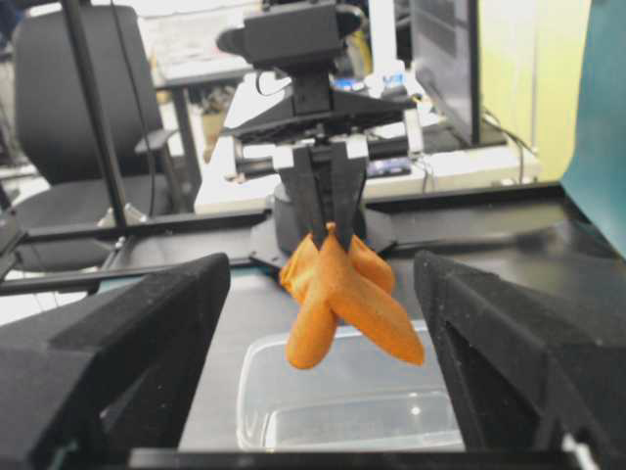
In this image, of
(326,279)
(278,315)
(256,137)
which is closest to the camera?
(326,279)

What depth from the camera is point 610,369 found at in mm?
80

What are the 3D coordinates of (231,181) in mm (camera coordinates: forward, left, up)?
(1210, 148, 119)

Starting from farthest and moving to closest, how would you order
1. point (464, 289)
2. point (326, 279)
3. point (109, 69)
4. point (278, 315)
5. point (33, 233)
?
point (109, 69) → point (33, 233) → point (278, 315) → point (326, 279) → point (464, 289)

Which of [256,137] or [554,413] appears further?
[256,137]

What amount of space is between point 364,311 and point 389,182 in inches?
32.47

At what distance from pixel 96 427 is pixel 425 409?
0.49 m

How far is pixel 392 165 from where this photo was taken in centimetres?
118.3

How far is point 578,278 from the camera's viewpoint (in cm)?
71.3

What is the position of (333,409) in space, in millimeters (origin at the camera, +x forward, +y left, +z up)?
(552, -21, -144)

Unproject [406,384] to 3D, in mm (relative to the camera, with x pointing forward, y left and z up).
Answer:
(562, -86, -124)

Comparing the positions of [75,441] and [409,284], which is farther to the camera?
[409,284]

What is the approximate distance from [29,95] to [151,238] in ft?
3.53

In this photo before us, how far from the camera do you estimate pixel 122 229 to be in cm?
93.4

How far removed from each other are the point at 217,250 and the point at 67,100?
1.12 metres

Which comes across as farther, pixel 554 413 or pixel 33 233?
pixel 33 233

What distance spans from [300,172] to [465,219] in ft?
1.65

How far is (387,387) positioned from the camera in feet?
1.84

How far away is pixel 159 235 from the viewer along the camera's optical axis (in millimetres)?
926

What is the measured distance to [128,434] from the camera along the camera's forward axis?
4.60 inches

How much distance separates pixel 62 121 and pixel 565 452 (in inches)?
74.36

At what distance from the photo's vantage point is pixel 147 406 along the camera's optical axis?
12.2 cm

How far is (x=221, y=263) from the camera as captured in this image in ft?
0.49
